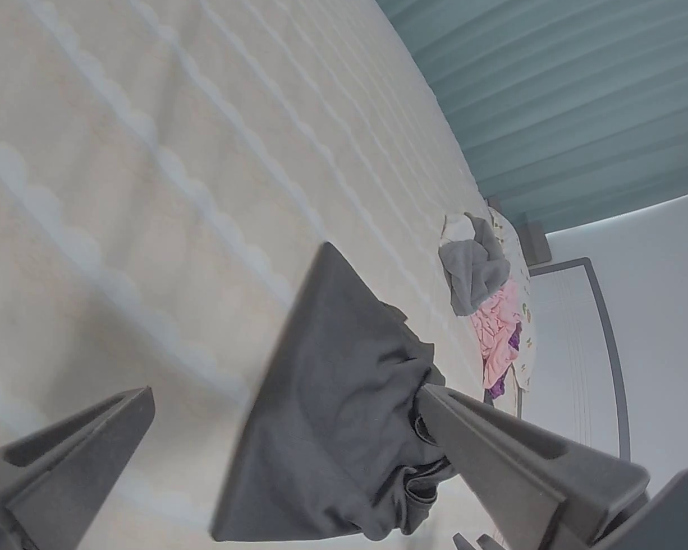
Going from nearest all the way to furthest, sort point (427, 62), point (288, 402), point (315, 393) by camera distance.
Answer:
point (288, 402) → point (315, 393) → point (427, 62)

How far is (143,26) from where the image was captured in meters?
0.135

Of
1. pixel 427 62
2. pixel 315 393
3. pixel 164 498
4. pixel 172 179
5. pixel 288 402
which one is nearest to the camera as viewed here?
pixel 164 498

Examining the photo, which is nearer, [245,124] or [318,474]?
[318,474]

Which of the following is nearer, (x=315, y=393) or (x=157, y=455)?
(x=157, y=455)

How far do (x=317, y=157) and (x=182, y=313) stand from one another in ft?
0.670

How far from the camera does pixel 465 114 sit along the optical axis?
1.371 m

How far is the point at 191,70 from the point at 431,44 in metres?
1.474

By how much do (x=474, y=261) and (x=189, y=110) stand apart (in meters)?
0.527

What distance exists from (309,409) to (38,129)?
232 mm

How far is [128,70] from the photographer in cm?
12.7

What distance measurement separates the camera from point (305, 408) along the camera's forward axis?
0.184 metres

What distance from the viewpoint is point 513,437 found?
0.062 metres

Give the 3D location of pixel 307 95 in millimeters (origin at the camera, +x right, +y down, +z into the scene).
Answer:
(-34, -199, 288)

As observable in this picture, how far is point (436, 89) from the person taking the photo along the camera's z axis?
1.315 meters

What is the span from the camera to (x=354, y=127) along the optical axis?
1.187 ft

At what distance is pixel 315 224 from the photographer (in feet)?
0.832

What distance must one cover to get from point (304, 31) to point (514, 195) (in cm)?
169.7

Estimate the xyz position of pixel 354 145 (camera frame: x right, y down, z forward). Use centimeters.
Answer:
(1.7, -16.1, 34.8)

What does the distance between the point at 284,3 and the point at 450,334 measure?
1.894 ft

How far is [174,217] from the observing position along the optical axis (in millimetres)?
147

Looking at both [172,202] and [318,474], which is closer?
[172,202]

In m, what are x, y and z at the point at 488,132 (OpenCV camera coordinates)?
(0.795, -0.735, 1.401)
